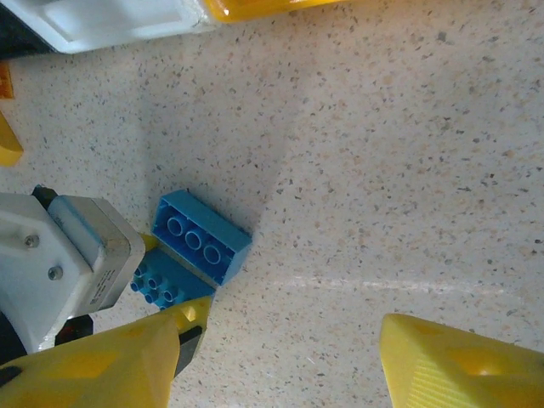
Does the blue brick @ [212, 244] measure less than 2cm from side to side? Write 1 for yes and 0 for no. 0
